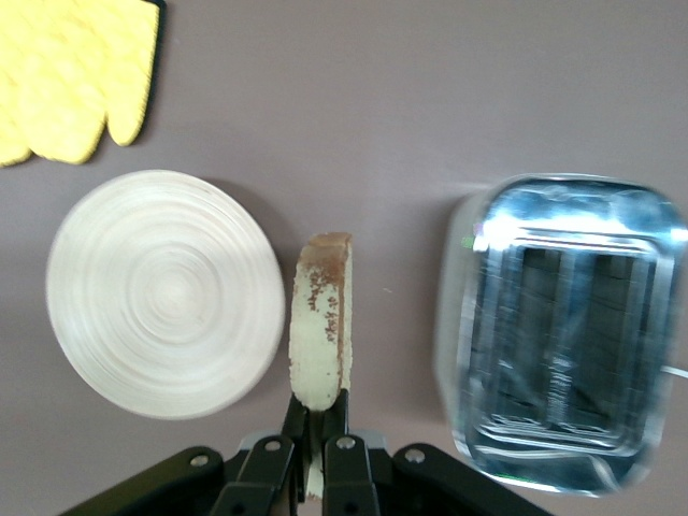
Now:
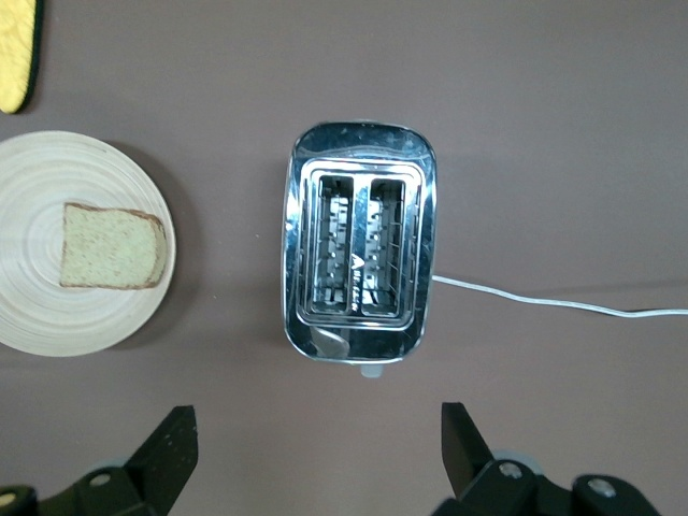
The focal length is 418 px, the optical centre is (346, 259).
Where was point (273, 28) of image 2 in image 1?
[418, 47]
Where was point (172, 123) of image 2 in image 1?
[294, 157]
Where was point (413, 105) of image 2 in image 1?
[589, 140]
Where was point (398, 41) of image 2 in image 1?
[573, 61]
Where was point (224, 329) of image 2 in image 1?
hidden
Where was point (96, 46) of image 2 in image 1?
[214, 71]
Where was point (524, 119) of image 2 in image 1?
out of view
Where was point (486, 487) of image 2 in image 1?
on the gripper
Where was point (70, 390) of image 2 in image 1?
[167, 451]
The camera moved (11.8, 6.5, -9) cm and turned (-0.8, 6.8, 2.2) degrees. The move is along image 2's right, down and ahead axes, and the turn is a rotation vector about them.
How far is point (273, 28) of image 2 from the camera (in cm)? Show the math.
Same point in image 1: (418, 47)
Lens distortion: small
Corrected for the turn = (418, 47) rotated by (0.8, -6.8, -2.2) degrees = (360, 41)
Parallax in x = 360 - 273 = 87 px
Pixels from centre = 360 - 346 = 14 px
Depth = (focal length * move right - pixels from centre * move ahead) / parallax = (418 * 11.8 - 14 * (-9)) / 87 = (4932.4 - (-126)) / 87 = 5058.4 / 87 = 58.1 cm
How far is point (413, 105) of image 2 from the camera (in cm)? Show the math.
Same point in image 1: (589, 140)
Lens distortion: small
Corrected for the turn = (589, 140) rotated by (0.8, -6.8, -2.2) degrees = (523, 133)
Parallax in x = 523 - 413 = 110 px
Pixels from centre = 523 - 346 = 177 px
Depth = (focal length * move right - pixels from centre * move ahead) / parallax = (418 * 11.8 - 177 * (-9)) / 110 = (4932.4 - (-1593)) / 110 = 6525.4 / 110 = 59.3 cm
